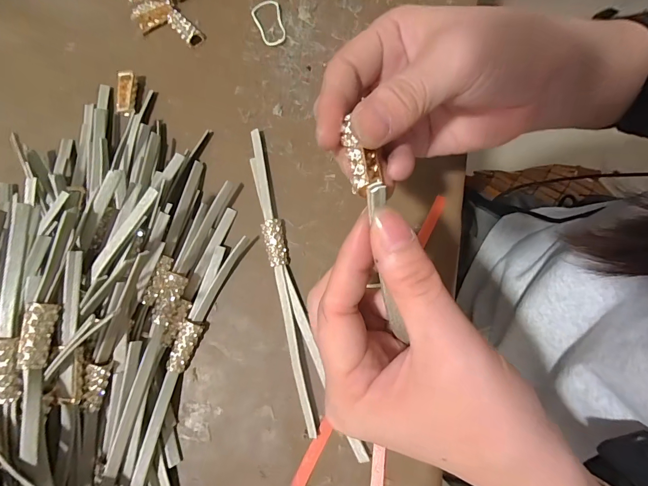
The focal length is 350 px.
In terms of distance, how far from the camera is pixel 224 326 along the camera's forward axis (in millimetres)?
261

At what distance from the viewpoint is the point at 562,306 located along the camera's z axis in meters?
0.288

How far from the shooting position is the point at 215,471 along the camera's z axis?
240 millimetres

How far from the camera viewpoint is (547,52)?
16.3cm

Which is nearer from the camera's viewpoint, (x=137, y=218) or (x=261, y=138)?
(x=137, y=218)

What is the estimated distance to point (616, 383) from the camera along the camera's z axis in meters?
0.222

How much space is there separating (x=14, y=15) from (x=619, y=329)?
1.824 feet

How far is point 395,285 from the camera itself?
0.136m

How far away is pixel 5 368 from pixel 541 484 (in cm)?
26.3

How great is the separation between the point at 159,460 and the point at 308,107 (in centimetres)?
28.2

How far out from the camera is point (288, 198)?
280 millimetres

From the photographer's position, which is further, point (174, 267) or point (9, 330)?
point (174, 267)

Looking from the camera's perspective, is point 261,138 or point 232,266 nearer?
point 232,266

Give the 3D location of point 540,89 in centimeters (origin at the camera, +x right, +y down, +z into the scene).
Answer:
(10.2, -7.2, 16.7)

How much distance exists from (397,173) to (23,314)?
0.218 metres

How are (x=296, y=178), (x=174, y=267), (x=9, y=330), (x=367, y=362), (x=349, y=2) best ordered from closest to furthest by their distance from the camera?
(x=367, y=362)
(x=9, y=330)
(x=174, y=267)
(x=296, y=178)
(x=349, y=2)

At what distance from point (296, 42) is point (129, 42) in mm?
149

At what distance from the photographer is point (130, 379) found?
0.744ft

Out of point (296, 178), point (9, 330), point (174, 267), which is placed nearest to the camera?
point (9, 330)

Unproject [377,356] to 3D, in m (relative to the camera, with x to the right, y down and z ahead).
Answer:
(0.022, 0.048, 0.149)

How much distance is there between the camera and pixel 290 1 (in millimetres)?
317

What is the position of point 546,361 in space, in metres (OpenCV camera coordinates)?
(0.193, 0.102, 0.307)

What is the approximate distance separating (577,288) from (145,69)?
1.313 feet
